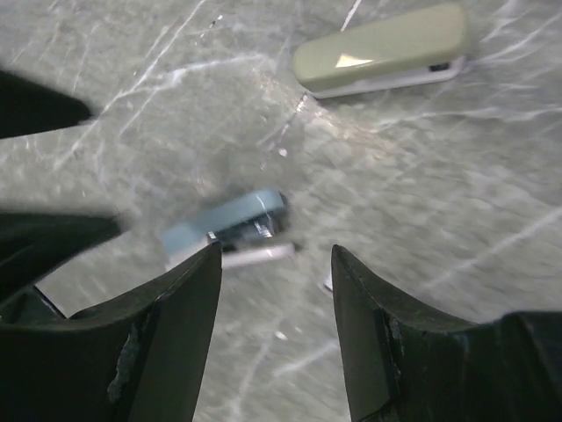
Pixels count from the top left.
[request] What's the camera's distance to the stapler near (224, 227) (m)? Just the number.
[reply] 0.254
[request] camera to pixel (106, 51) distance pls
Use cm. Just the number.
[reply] 32.5
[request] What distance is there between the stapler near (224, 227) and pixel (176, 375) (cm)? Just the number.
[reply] 16.7
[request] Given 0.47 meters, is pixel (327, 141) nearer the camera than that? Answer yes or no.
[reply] yes
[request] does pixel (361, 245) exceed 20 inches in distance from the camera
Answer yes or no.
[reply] no
